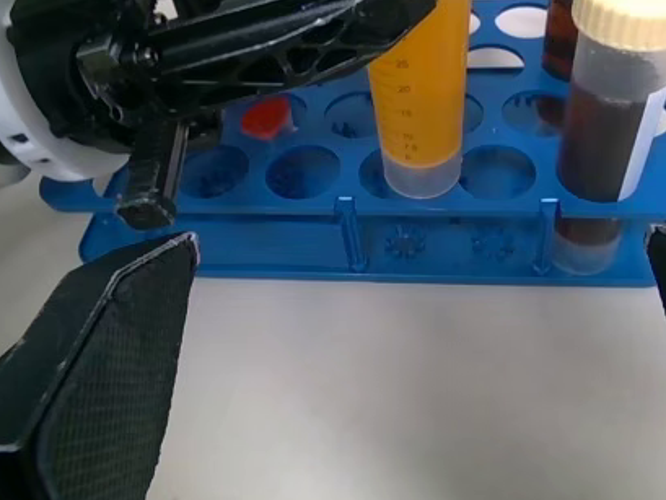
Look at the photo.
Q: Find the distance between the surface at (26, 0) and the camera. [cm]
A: 15.7
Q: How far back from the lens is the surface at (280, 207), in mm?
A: 222
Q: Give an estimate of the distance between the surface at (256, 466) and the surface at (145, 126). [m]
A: 0.118
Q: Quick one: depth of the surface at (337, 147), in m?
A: 0.241
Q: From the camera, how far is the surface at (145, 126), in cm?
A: 17.2
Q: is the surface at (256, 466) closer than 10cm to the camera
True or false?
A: false
